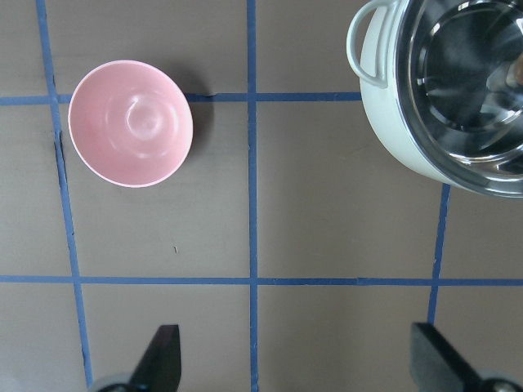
gripper lateral delta to the lid = Right: 191 mm.
the lid offset from the gripper tips along pointing direction = 249 mm.
